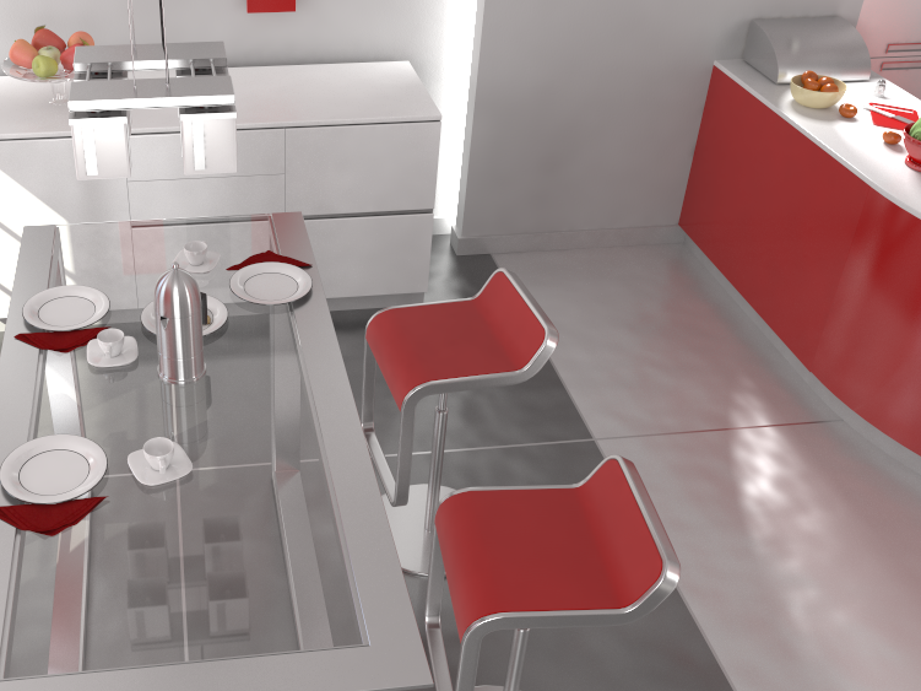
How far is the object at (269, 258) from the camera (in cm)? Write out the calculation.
Endpoints: (227, 267), (311, 265)
True size ~ 22.7 cm
Size in the image = sqrt((311 - 227)**2 + (267 - 265)**2) = 84 px
Focal length ~ 1090 px
Depth = focal length * true size / size in the image = 1090 * 22.7 / 84 = 294.6 cm
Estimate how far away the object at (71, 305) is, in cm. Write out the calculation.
Endpoints: (23, 310), (109, 305)
True size ~ 21.7 cm
Size in the image = sqrt((109 - 23)**2 + (310 - 305)**2) = 86 px
Depth = focal length * true size / size in the image = 1090 * 21.7 / 86 = 275.0 cm
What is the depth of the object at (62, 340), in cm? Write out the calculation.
Endpoints: (15, 335), (110, 328)
True size ~ 23.0 cm
Size in the image = sqrt((110 - 15)**2 + (335 - 328)**2) = 95 px
Depth = focal length * true size / size in the image = 1090 * 23.0 / 95 = 263.9 cm
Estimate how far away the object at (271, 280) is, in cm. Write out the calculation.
Endpoints: (230, 283), (312, 283)
True size ~ 21.2 cm
Size in the image = 312 - 230 = 82 px
Depth = focal length * true size / size in the image = 1090 * 21.2 / 82 = 281.8 cm
